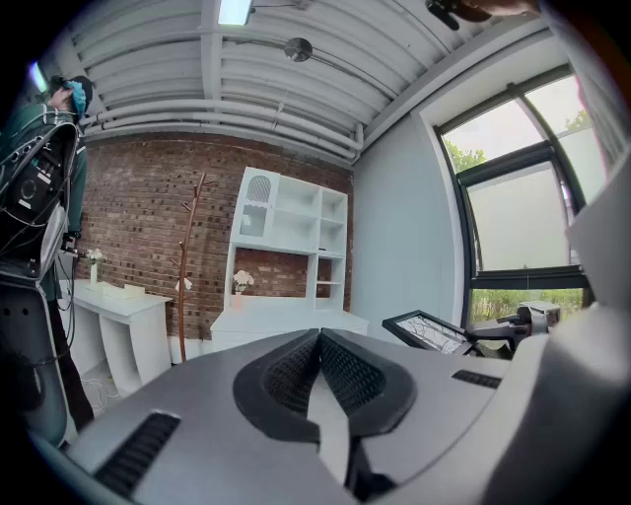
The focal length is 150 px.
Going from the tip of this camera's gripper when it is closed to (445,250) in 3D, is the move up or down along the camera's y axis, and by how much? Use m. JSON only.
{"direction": "up", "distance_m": 0.077}

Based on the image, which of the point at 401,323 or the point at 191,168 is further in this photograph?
the point at 191,168

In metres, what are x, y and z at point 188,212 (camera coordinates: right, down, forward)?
(-1.251, -0.397, 1.156)

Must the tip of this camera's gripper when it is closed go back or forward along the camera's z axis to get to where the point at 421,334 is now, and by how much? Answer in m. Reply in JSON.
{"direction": "forward", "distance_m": 0.115}

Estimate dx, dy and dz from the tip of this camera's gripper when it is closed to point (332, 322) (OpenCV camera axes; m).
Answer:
(0.097, 0.435, 0.892)

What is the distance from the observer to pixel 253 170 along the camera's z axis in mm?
1132

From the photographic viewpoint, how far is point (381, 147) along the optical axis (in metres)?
1.502

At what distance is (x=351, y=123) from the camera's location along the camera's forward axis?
156.6 centimetres

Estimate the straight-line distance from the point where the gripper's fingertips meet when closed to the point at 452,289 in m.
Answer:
1.119

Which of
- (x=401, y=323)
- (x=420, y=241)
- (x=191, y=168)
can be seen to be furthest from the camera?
(x=191, y=168)

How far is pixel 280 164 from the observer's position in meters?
1.581

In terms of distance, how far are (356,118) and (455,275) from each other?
1996 millimetres

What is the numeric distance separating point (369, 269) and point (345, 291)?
41.2 centimetres

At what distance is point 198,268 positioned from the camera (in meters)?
1.164

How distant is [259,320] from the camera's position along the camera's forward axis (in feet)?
2.969

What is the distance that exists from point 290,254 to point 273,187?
2.216ft

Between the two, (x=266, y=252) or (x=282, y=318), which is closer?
(x=282, y=318)

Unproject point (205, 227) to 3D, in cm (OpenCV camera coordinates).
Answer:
(-107.2, -24.9, 121.9)

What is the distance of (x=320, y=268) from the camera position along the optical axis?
1.643 meters

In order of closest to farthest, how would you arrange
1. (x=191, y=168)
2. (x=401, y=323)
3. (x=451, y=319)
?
1. (x=401, y=323)
2. (x=451, y=319)
3. (x=191, y=168)

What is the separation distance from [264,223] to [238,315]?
71.4 centimetres

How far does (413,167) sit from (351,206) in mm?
929

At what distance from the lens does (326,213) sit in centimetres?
164.8

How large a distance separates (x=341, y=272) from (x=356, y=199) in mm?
1065

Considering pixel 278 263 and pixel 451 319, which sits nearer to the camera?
pixel 451 319

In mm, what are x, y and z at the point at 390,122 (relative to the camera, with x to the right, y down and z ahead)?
(802, -1441, 1233)

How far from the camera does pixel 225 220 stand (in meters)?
1.300
